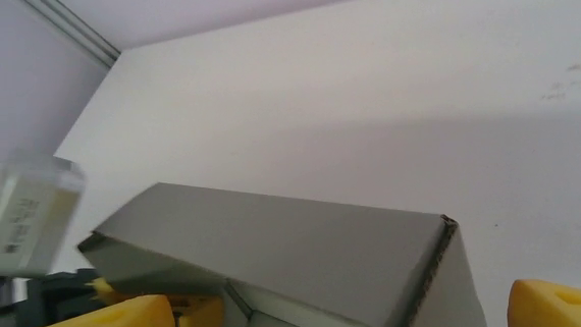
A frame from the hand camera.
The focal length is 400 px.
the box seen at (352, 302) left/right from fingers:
0.5 cm right
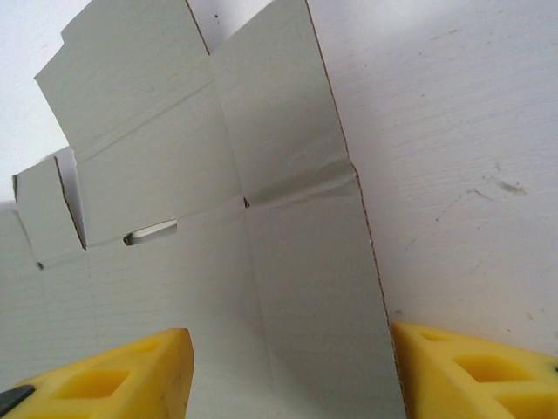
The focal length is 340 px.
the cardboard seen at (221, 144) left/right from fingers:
2.1 cm left
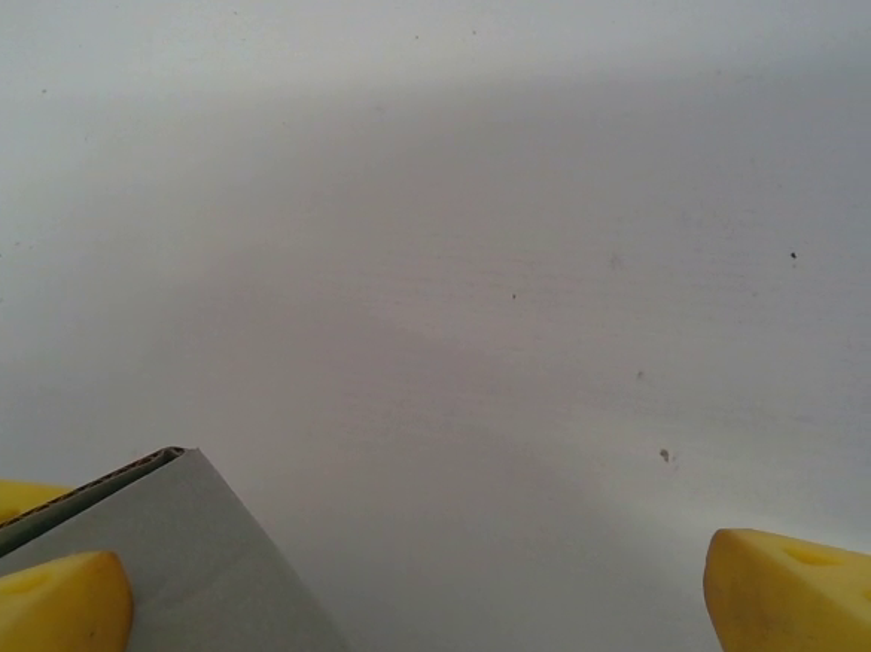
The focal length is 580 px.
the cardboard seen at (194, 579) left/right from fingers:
3.9 cm left
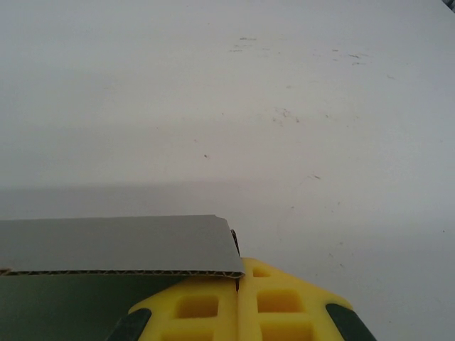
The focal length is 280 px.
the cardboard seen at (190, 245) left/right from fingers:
1.3 cm left
